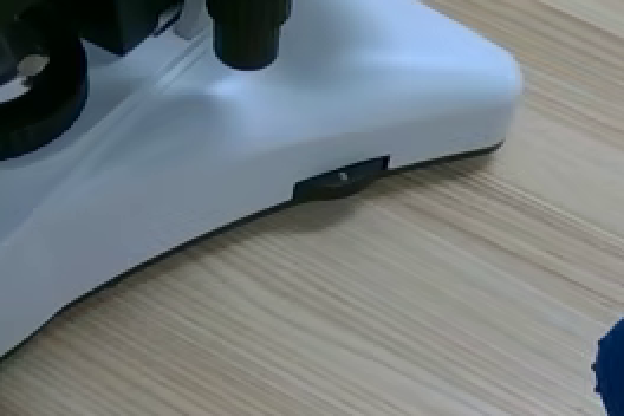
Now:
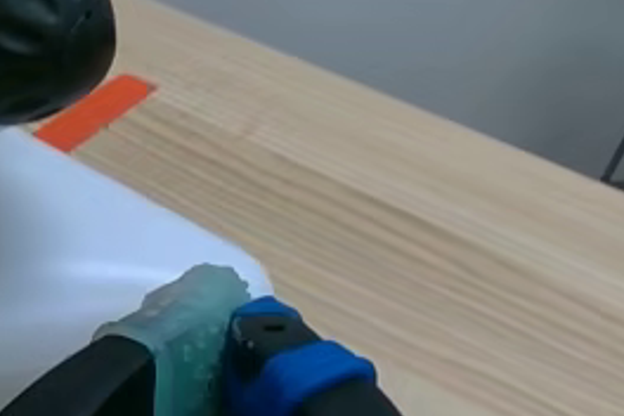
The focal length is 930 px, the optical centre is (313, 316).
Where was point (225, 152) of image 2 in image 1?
out of view
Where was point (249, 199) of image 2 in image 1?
[467, 13]
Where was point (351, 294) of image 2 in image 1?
[557, 87]
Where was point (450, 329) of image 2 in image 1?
out of view
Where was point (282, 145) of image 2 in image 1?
out of view
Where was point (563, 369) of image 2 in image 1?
out of view
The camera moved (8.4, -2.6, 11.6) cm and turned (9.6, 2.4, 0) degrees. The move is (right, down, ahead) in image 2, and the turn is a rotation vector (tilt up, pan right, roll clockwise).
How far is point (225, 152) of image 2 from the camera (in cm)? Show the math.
Same point in image 1: out of view, so can't triangulate
Estimated depth ~ 39.6 cm
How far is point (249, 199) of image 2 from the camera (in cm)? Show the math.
Same point in image 1: (467, 13)
Lens distortion: small
Without the rotation = (467, 13) rotated by (-9.6, -2.4, 0) degrees = (422, 179)
Parallax in x = 422 - 249 = 173 px
Pixels from centre = 422 - 313 = 109 px
Depth = (focal length * move right - pixels from centre * move ahead) / parallax = (930 * 8.4 - 109 * 11.6) / 173 = (7812 - 1264.4) / 173 = 6547.6 / 173 = 37.8 cm
